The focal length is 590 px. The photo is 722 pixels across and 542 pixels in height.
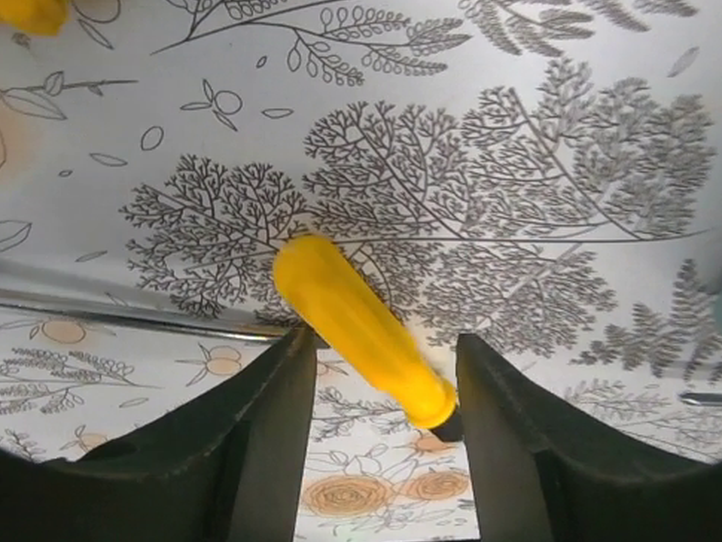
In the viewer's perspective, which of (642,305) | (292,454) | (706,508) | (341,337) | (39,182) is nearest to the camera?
(706,508)

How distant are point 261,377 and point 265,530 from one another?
29mm

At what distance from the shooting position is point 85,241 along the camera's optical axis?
15.2 centimetres

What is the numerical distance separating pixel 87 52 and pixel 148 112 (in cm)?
1.6

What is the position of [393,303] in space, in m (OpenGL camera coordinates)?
(0.010, -0.010, -0.175)

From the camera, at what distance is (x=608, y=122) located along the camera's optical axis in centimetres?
13.7

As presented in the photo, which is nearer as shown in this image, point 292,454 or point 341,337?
point 292,454

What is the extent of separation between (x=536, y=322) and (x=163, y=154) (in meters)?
0.12

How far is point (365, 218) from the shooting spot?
152mm

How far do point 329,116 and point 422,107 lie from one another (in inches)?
0.82

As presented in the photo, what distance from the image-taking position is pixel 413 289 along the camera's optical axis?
17.2 centimetres

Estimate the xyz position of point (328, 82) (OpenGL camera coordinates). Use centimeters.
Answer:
(-0.7, 4.1, -12.6)

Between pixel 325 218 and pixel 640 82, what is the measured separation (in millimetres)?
82

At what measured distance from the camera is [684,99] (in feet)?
0.44

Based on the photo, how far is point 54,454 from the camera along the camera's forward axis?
0.22 m

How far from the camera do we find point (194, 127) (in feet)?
0.43

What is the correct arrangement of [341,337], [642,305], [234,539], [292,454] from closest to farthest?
1. [234,539]
2. [292,454]
3. [341,337]
4. [642,305]

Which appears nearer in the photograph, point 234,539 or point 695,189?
point 234,539

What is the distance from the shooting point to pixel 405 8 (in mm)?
116

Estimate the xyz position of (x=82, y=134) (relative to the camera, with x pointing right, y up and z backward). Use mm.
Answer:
(-62, 30, -132)

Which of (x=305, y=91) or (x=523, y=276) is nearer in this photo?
(x=305, y=91)

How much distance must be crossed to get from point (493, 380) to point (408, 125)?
0.204 feet

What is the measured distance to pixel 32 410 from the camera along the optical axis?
20.1cm
